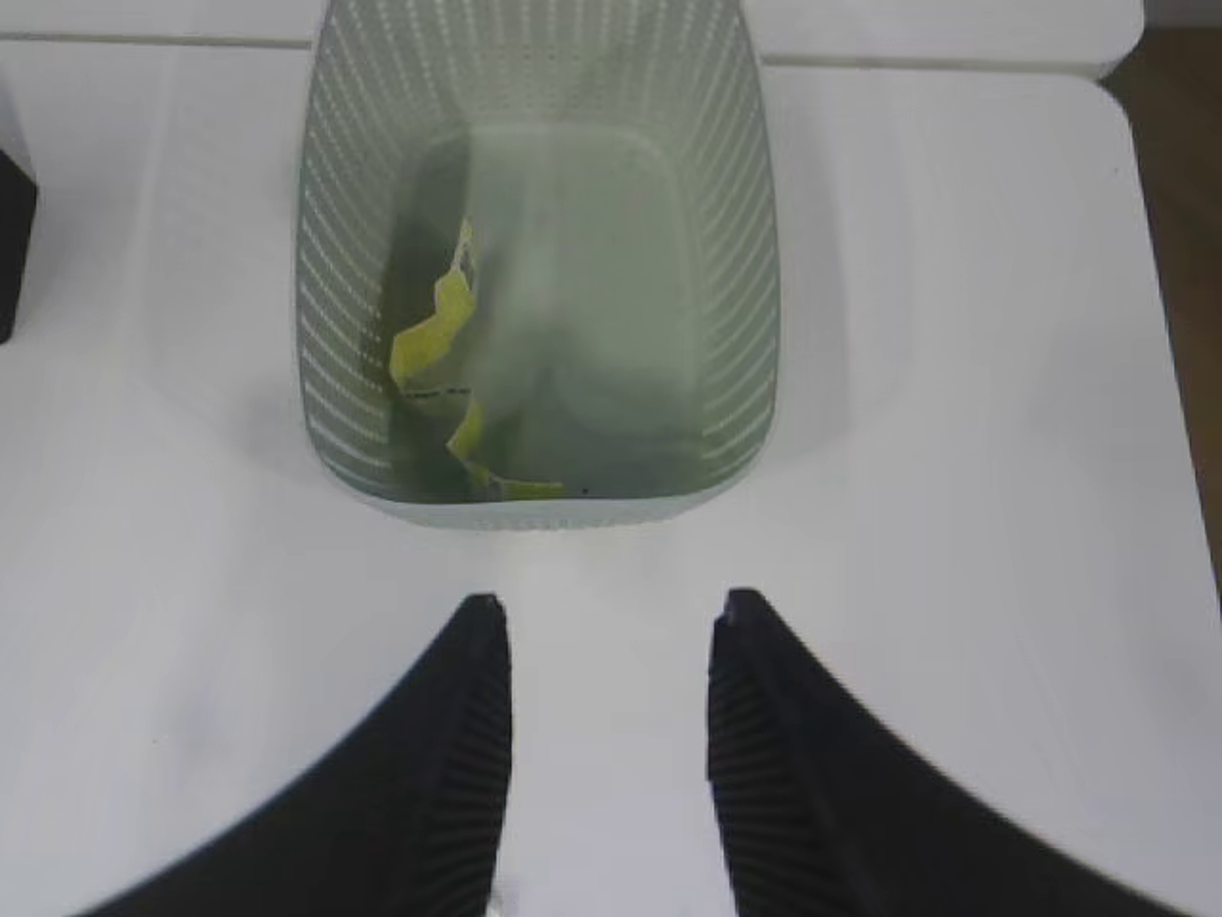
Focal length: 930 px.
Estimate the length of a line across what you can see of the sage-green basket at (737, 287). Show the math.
Real size ≈ 15.7 cm
Edges: (296, 264), (778, 264)
Apparent size = 778 - 296 = 482 px
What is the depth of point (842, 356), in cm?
38.5
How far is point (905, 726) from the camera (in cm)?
34.6
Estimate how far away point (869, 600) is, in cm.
35.8
